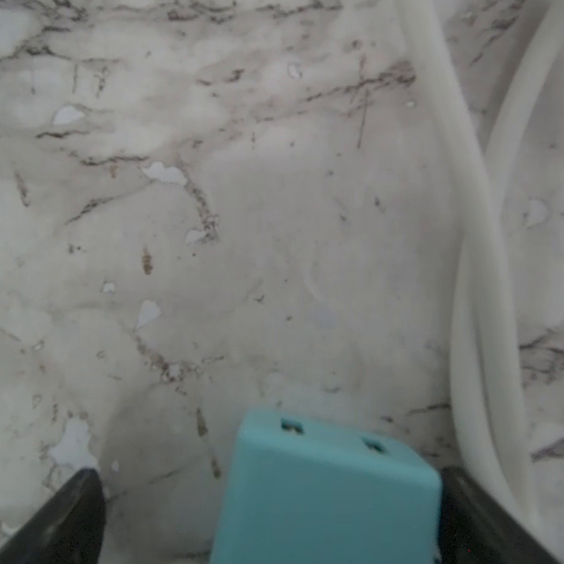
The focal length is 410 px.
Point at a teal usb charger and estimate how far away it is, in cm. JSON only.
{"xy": [326, 535], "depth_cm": 7.3}
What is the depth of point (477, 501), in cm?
8.4
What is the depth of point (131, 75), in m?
0.108
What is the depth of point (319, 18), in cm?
11.0
